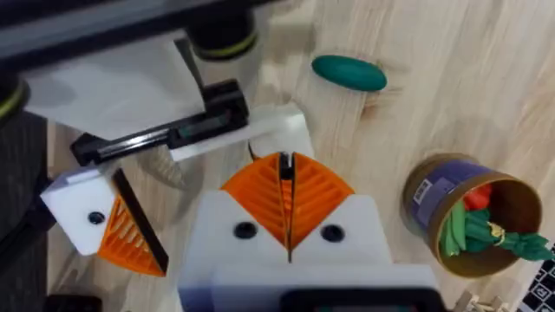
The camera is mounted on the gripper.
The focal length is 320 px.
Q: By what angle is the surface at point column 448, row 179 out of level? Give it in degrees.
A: 86
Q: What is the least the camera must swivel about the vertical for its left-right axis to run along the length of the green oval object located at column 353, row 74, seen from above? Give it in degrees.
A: 17
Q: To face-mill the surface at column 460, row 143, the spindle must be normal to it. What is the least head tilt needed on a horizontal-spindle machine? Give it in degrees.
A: 90
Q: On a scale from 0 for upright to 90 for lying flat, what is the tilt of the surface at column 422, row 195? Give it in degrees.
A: 6
